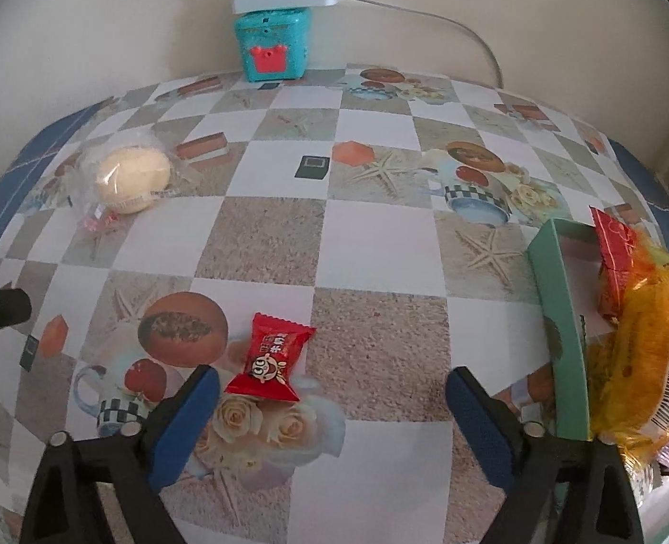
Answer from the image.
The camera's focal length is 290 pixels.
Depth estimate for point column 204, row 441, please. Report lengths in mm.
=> 103 mm
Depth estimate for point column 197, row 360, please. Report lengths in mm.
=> 123 mm
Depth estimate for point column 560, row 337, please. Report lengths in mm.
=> 115 mm
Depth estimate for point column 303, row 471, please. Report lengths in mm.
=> 99 mm
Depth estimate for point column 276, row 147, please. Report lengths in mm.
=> 207 mm
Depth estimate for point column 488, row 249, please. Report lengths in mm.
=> 161 mm
